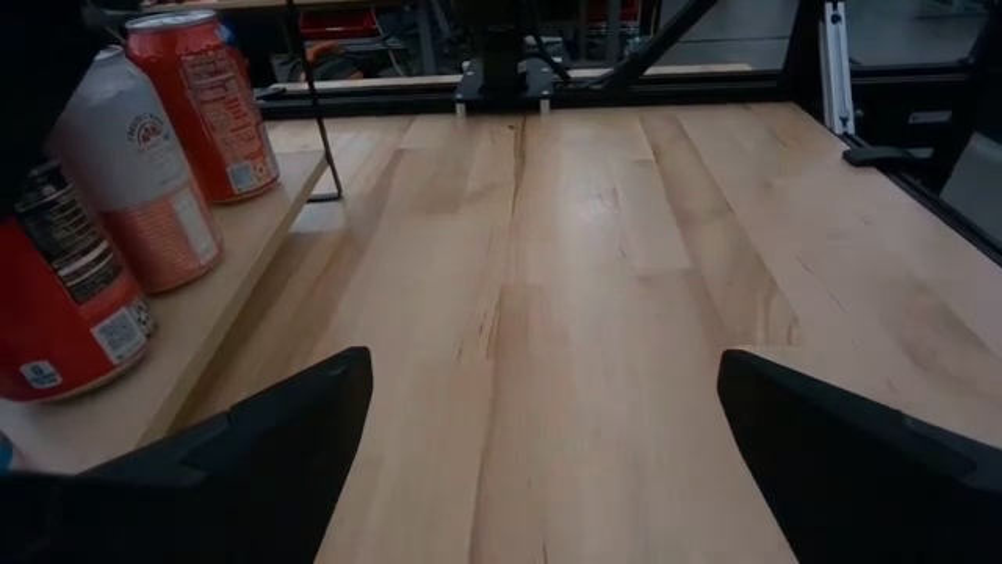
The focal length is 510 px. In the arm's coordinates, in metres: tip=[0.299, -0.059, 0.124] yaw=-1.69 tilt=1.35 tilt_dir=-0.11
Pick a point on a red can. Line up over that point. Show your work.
Red can: pixel (79, 326)
Where the gripper would land: below the picture
Gap right in the picture ≈ -0.190 m
Gap up in the picture ≈ 0.083 m
Picture right, in the arm's axes = (cos(yaw), sin(yaw)) = (cos(-1.69), sin(-1.69)) = (-0.119, -0.993)
Picture up, in the arm's axes = (-sin(yaw), cos(yaw)) = (0.993, -0.119)
Move = gap right * picture right + gap up * picture up = -0.190 * (-0.119, -0.993) + 0.083 * (0.993, -0.119) = (0.105, 0.179) m
Goal = tip + move = (0.299, -0.059) + (0.105, 0.179) = (0.404, 0.120) m
Distance to move = sqrt(0.105^2 + 0.179^2) = 0.208 m
Lined up before moving (within 0.02 m)? 0.208 >= 0.02, so no
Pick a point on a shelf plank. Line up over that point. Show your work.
Shelf plank: pixel (71, 433)
Where the gripper would land: below the picture
Gap right in the picture ≈ -0.194 m
Gap up in the picture ≈ 0.059 m
Picture right, in the arm's axes = (cos(yaw), sin(yaw)) = (cos(-1.69), sin(-1.69)) = (-0.119, -0.993)
Picture up, in the arm's axes = (-sin(yaw), cos(yaw)) = (0.993, -0.119)
Move = gap right * picture right + gap up * picture up = -0.194 * (-0.119, -0.993) + 0.059 * (0.993, -0.119) = (0.082, 0.186) m
Goal = tip + move = (0.299, -0.059) + (0.082, 0.186) = (0.381, 0.127) m
Distance to move = sqrt(0.082^2 + 0.186^2) = 0.203 m
Lined up before moving (within 0.02 m)? 0.203 >= 0.02, so no
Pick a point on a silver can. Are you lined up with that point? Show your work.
Silver can: pixel (116, 143)
Where the gripper would land: below the picture
Gap right in the picture ≈ -0.198 m
Gap up in the picture ≈ 0.157 m
Picture right, in the arm's axes = (cos(yaw), sin(yaw)) = (cos(-1.69), sin(-1.69)) = (-0.119, -0.993)
Picture up, in the arm's axes = (-sin(yaw), cos(yaw)) = (0.993, -0.119)
Move = gap right * picture right + gap up * picture up = -0.198 * (-0.119, -0.993) + 0.157 * (0.993, -0.119) = (0.179, 0.178) m
Goal = tip + move = (0.299, -0.059) + (0.179, 0.178) = (0.478, 0.119) m
Distance to move = sqrt(0.179^2 + 0.178^2) = 0.252 m
Lined up (within 0.02 m)? 0.252 >= 0.02, so no
